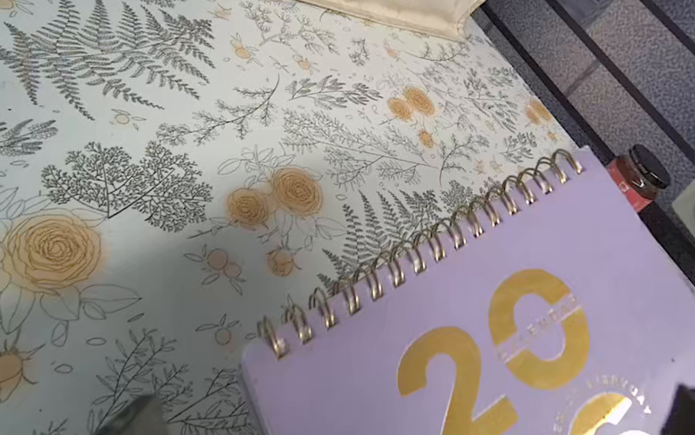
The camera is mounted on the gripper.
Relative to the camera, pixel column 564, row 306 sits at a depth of 0.181m.
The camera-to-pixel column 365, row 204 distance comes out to 0.406m.
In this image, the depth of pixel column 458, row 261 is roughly 0.180m.
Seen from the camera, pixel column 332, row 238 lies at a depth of 0.368m.
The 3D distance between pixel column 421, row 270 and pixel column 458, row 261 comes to 0.014m.
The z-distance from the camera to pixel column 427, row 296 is 0.175m.
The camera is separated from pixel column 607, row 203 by 0.194m.
